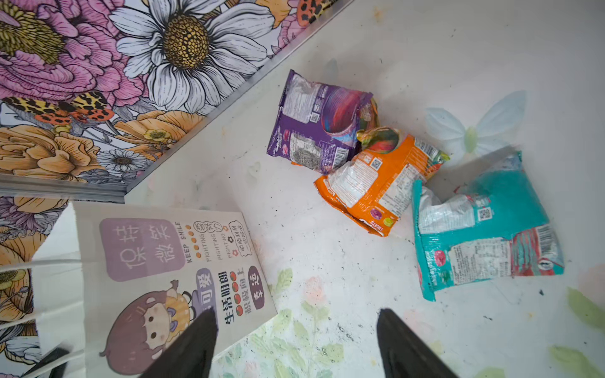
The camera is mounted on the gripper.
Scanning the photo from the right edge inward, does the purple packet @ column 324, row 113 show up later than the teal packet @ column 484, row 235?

yes

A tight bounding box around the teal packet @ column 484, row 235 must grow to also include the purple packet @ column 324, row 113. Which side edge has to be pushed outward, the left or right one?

left

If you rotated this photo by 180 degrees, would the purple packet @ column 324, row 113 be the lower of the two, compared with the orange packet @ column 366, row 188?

yes

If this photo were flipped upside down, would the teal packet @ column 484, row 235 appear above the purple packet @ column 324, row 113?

yes

